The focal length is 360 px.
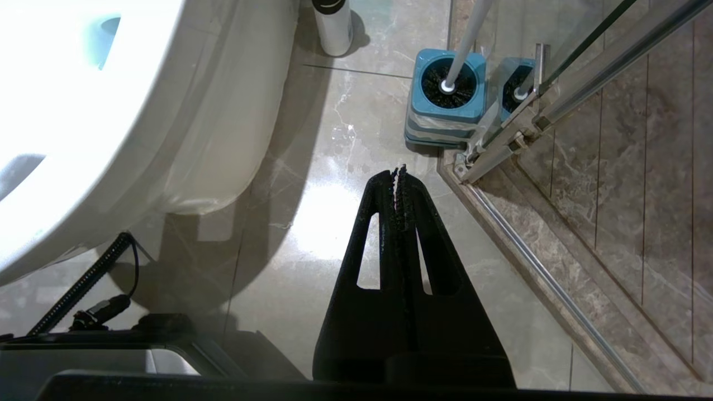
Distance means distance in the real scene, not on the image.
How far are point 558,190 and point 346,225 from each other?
1.248ft

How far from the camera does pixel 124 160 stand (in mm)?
275

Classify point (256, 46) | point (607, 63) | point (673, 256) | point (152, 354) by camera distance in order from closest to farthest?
point (607, 63)
point (152, 354)
point (256, 46)
point (673, 256)

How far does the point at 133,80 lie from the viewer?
0.269 metres

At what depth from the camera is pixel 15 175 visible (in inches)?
15.20

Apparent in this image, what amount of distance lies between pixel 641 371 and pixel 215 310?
0.699 metres

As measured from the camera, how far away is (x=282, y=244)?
2.134 ft

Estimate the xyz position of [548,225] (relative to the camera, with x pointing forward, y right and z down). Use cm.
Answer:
(60.0, 32.2, 4.2)

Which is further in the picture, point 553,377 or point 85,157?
point 553,377

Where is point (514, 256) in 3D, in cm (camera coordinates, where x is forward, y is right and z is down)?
(60.2, 26.7, 9.4)

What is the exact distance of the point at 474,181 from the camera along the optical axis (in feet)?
1.881

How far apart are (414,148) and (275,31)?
1.042 ft

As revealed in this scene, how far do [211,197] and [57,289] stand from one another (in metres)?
0.366

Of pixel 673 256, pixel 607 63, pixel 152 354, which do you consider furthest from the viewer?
pixel 673 256

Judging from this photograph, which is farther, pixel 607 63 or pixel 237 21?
pixel 237 21

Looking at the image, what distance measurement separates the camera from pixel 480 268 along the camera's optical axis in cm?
63.1

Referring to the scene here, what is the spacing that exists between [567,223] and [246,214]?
0.570m

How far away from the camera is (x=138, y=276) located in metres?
0.653

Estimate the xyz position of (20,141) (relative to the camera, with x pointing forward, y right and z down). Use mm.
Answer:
(409, -381, -67)

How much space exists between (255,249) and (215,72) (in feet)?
1.141

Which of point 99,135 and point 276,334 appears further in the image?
point 276,334

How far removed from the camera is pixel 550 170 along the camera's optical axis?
63.8cm

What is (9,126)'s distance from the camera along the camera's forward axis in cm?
41.1
